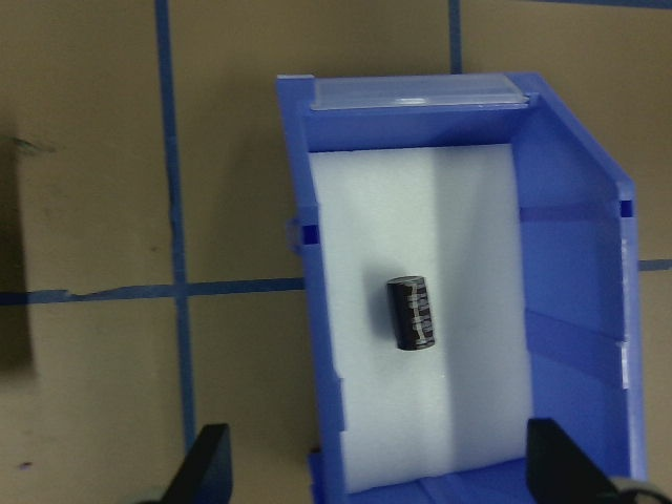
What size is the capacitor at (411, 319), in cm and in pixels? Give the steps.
Real size ≈ 5.7 cm
Edge pixels: (404, 276), (416, 348)
Size in the image = √((416 − 404)² + (348 − 276)²) = 73 px
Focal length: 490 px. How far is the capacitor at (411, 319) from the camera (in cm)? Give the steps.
Distance from the camera = focal length × real size / size in the image = 490 × 5.7 / 73 = 38.3 cm
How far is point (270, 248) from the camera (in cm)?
38.2
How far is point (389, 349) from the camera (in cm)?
39.3
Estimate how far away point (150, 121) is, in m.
0.363
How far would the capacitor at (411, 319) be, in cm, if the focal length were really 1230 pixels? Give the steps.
Distance from the camera = focal length × real size / size in the image = 1230 × 5.7 / 73 = 96.0 cm
